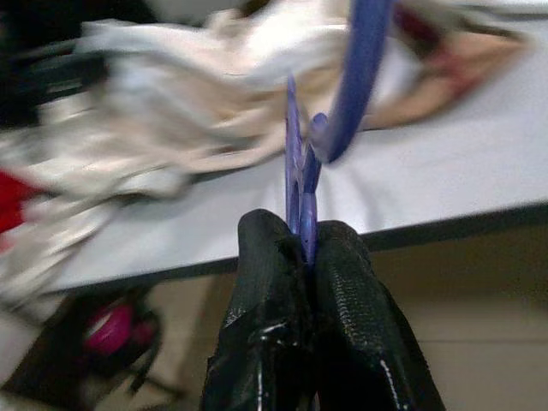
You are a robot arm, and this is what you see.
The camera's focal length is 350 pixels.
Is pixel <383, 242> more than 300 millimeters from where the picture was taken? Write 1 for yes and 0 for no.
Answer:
0
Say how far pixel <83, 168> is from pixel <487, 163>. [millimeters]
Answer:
458
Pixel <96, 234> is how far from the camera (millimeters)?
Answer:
397
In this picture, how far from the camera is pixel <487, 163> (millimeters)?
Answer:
177
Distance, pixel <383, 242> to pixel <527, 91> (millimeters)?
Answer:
118
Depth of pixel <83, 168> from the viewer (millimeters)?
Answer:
454
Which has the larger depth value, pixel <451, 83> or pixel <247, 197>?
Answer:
pixel <247, 197>
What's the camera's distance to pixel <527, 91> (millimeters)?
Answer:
192
